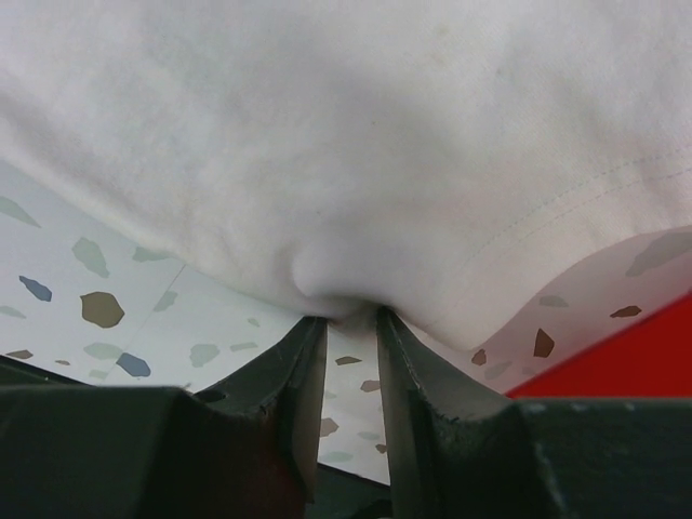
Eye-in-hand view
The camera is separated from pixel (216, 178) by 114 mm.
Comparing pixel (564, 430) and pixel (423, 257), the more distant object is pixel (423, 257).
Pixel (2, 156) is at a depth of 106 mm.
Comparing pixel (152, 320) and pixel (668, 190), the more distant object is pixel (152, 320).
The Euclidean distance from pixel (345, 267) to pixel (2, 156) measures 94 mm.
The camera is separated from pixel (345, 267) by 131 mm.
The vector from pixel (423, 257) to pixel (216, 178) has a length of 64 mm.
